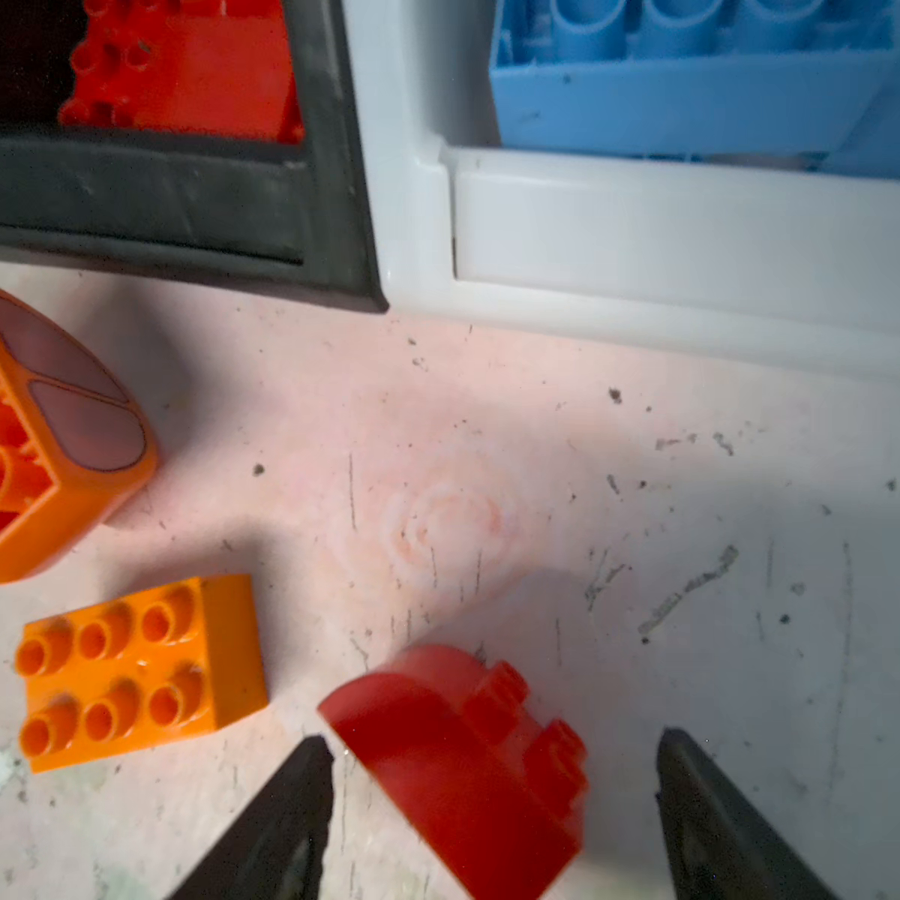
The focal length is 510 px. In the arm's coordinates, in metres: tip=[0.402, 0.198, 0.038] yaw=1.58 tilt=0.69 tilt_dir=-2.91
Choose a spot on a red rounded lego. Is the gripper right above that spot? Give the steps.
Red rounded lego: at (457, 748)
Where the gripper would land: (483, 755)
Offset right in the image ~ -0.004 m
Offset up in the image ~ 0.003 m
Image right, in the arm's axes = (cos(yaw), sin(yaw)) = (cos(1.58), sin(1.58)) = (-0.009, 1.000)
Image up, in the arm's axes = (-sin(yaw), cos(yaw)) = (-1.000, -0.009)
Move = offset right * image right + offset up * image up = -0.004 * (-0.009, 1.000) + 0.003 * (-1.000, -0.009) = (-0.003, -0.004) m
Target = tip + move = (0.402, 0.198) + (-0.003, -0.004) = (0.399, 0.194) m
Length of the move = sqrt((-0.003)**2 + (-0.004)**2) = 0.005 m
Lined up (within 0.02 m)? 0.005 < 0.02, so yes
